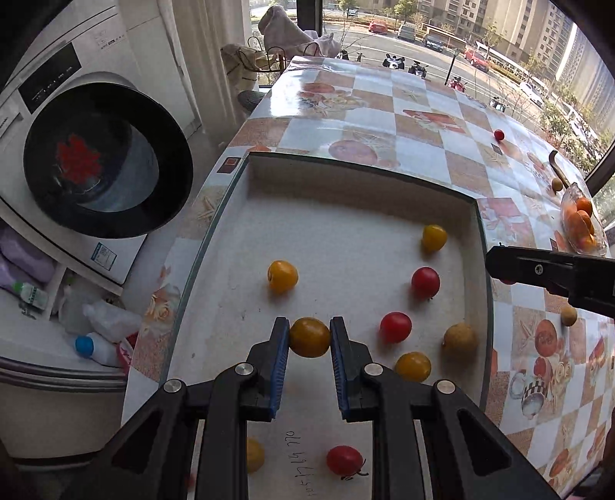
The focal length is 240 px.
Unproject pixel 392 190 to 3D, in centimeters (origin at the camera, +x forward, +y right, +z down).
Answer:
(19.0, 7.1, -6.3)

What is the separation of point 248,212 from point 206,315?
3.70 inches

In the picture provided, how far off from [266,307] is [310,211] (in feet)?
0.29

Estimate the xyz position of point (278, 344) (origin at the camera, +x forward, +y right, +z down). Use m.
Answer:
(0.092, -0.013, 0.033)

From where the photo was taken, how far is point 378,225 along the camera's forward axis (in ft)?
0.63

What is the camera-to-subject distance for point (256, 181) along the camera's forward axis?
20.7 cm

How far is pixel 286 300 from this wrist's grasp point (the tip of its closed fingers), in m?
0.04

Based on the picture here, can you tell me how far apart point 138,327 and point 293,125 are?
2.396 feet

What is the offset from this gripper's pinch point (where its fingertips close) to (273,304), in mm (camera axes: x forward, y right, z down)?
(35, -26, -6)

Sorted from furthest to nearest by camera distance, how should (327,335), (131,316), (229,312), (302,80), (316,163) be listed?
(131,316)
(302,80)
(316,163)
(229,312)
(327,335)

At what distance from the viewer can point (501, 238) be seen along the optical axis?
0.19 metres

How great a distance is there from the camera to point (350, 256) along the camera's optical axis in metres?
0.18

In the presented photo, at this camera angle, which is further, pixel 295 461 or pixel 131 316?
pixel 131 316

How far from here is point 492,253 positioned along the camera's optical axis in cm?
10.7

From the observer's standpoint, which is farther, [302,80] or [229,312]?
[302,80]

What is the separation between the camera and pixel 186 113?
37.70 inches

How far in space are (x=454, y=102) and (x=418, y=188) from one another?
1.028 feet

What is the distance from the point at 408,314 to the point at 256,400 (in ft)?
0.43

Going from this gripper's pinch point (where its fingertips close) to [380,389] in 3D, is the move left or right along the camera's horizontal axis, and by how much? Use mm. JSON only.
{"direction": "right", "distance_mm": 23}

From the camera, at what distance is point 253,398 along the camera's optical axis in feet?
0.22

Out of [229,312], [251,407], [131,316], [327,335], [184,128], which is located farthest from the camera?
[184,128]

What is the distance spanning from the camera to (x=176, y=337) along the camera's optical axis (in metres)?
0.13

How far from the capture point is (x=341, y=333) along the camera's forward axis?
10.1cm

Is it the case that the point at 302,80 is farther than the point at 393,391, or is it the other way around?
the point at 302,80

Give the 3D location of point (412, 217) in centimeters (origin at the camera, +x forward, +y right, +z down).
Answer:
(19.7, 9.2, -4.1)

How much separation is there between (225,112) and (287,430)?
1122mm

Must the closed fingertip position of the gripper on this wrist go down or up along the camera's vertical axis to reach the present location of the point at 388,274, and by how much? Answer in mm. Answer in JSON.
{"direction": "up", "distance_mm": 26}
